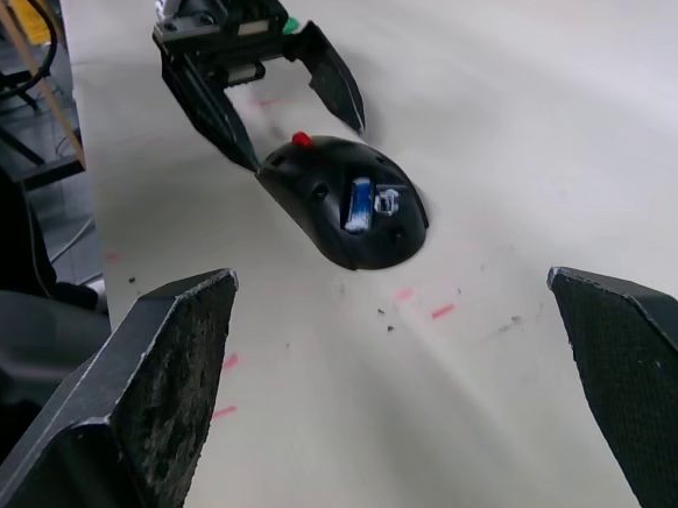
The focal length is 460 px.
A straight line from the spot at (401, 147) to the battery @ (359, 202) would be 0.09 metres long.
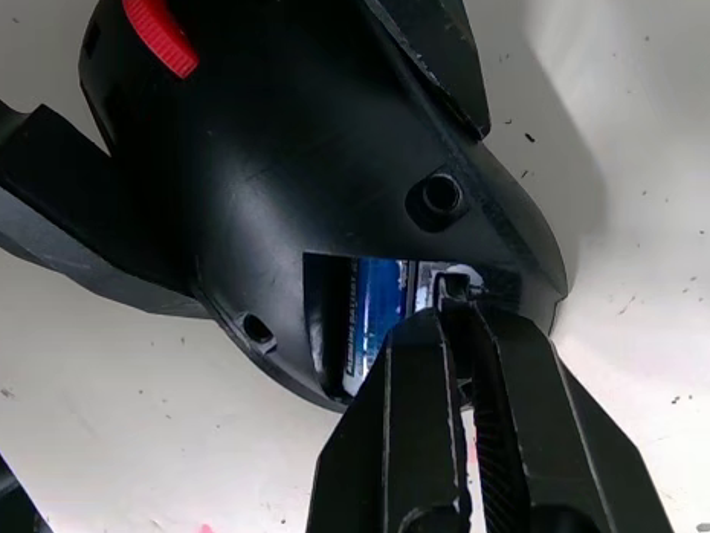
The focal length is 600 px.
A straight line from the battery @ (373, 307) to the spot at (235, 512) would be 0.09 metres long.
